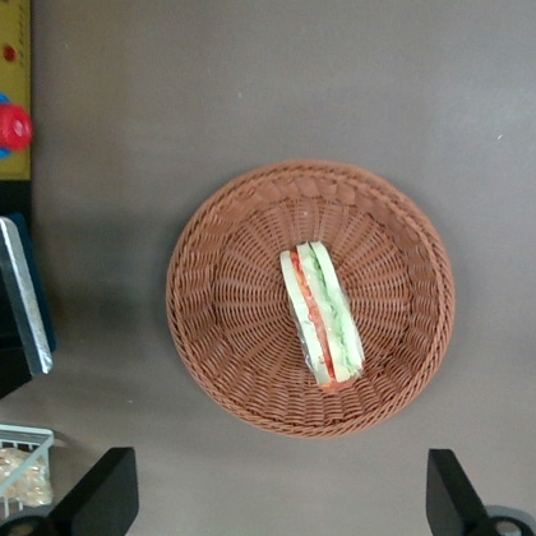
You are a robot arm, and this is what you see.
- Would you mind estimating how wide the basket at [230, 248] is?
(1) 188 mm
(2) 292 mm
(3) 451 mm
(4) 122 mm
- 2
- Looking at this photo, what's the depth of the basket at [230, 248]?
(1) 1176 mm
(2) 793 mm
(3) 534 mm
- 3
